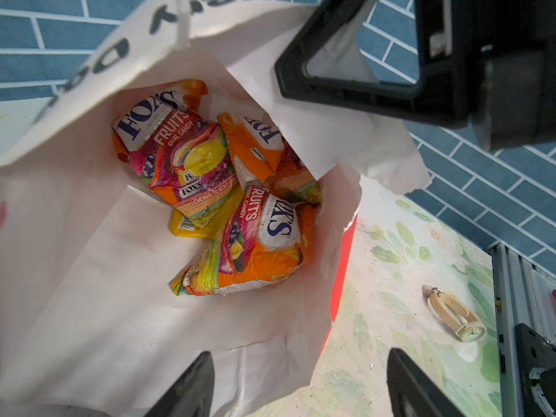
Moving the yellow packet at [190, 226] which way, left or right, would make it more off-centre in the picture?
left
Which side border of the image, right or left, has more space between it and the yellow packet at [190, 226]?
right
